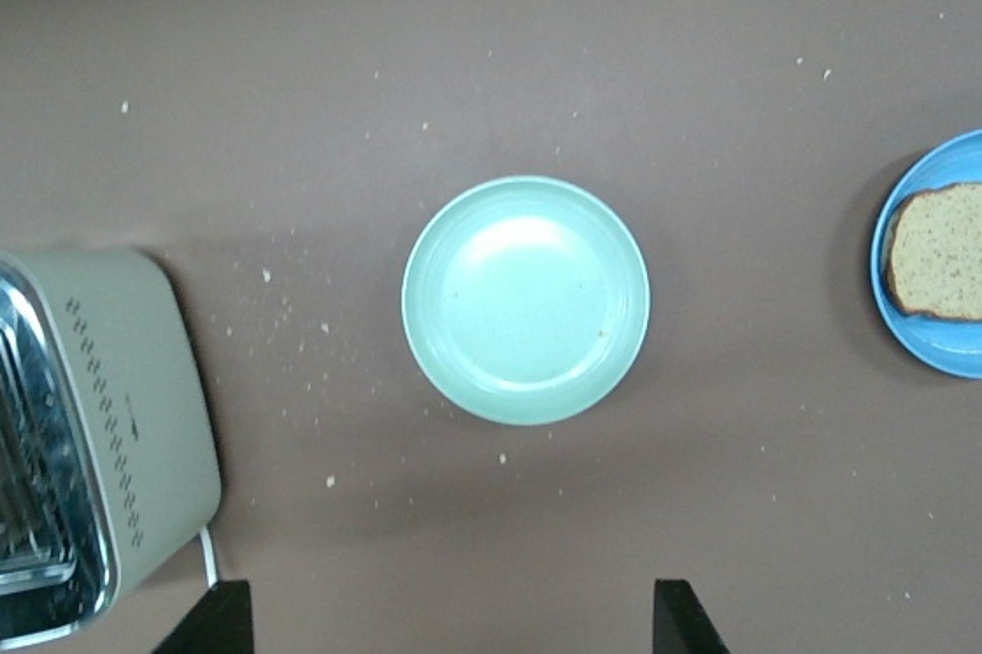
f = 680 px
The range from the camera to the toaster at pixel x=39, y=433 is 40.2 cm.
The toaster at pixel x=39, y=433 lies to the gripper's left.
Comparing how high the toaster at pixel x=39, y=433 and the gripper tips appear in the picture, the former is higher.
